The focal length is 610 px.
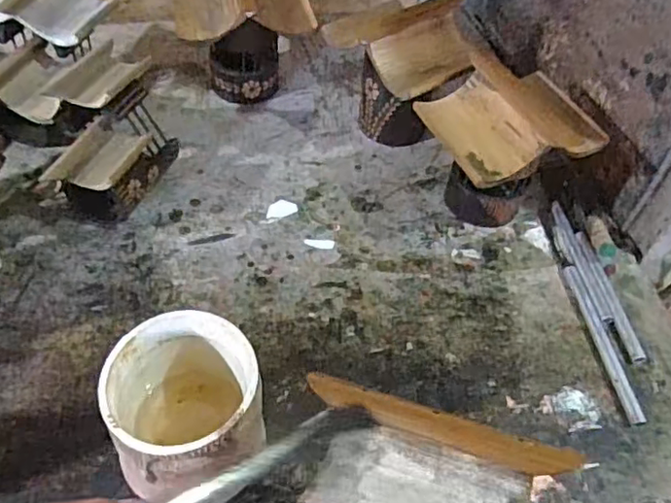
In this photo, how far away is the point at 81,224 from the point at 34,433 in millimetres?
220

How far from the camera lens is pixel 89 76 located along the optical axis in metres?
0.555

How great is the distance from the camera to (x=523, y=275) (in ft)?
1.964

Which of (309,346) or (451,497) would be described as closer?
(451,497)

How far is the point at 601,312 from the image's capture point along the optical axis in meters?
0.569

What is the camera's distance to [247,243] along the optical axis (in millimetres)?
597

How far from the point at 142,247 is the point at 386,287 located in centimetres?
23.9

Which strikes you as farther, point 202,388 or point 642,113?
point 642,113

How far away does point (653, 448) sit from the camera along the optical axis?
19.39 inches

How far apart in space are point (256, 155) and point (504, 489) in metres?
0.479

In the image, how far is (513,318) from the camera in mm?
565

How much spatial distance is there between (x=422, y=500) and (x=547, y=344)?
310 mm

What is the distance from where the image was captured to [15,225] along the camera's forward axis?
1.944 ft

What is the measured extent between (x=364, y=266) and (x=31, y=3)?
419 mm

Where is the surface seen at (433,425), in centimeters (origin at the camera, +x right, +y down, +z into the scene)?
(4.9, 8.7, 30.4)

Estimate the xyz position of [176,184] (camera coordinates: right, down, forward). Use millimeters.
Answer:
(-168, -72, 644)

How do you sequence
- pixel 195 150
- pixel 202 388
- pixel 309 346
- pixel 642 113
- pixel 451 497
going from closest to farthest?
pixel 451 497, pixel 202 388, pixel 309 346, pixel 642 113, pixel 195 150

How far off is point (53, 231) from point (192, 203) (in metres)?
0.135

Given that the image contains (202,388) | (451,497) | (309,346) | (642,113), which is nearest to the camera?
(451,497)

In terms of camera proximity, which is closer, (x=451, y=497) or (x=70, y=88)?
(x=451, y=497)

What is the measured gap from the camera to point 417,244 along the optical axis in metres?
0.615

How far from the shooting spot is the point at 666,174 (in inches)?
22.62

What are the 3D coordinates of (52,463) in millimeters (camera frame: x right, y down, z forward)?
(-208, 157, 449)
